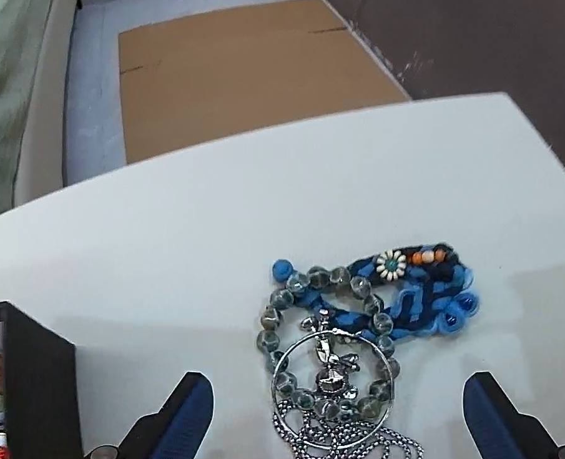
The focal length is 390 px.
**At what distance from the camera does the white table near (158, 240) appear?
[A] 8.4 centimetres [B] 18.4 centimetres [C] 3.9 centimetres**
[B] 18.4 centimetres

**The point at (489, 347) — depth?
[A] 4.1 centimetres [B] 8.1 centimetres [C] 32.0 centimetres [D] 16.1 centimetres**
[D] 16.1 centimetres

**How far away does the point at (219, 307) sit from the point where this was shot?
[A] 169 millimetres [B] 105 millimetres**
[A] 169 millimetres

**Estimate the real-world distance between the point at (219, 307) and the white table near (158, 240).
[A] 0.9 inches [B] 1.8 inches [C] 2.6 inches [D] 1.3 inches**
[B] 1.8 inches

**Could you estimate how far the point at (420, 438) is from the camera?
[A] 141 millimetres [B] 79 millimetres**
[A] 141 millimetres

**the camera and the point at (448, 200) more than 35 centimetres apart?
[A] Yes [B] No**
[B] No

